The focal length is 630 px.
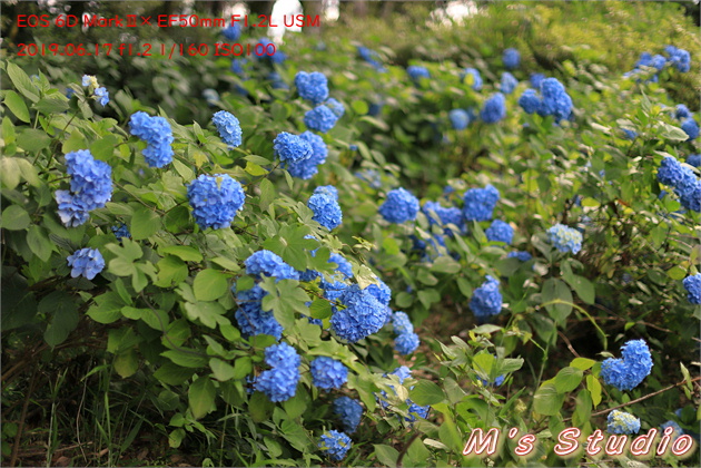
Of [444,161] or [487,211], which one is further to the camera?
[444,161]

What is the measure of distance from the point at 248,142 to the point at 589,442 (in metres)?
1.75

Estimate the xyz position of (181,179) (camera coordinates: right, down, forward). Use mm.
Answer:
(-452, -145, 1700)

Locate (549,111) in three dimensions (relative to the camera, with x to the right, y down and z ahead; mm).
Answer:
(968, -594, 3088)

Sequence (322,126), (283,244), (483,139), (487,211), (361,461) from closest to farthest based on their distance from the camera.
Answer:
(283,244) → (361,461) → (322,126) → (487,211) → (483,139)

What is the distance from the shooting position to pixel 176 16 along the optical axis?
13.7 ft

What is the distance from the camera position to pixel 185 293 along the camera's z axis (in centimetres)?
150

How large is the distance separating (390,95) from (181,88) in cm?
153

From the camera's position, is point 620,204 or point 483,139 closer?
point 620,204

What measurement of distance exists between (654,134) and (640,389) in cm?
106

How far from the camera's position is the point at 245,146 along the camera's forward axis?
280 centimetres

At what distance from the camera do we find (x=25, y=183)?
161 cm

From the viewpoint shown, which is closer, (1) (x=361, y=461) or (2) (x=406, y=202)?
(1) (x=361, y=461)

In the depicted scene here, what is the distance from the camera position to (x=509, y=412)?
2166 millimetres

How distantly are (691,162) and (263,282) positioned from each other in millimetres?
2195

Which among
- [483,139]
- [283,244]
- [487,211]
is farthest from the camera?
[483,139]

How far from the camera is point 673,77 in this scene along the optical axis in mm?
3641

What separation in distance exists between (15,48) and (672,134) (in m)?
3.01

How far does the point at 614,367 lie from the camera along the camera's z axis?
80.0 inches

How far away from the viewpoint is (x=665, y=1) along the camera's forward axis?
4.80 meters

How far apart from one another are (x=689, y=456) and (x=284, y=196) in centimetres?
178

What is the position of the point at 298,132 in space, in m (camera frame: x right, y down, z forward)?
(-0.25, -0.48, 3.01)

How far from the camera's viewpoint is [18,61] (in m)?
2.85
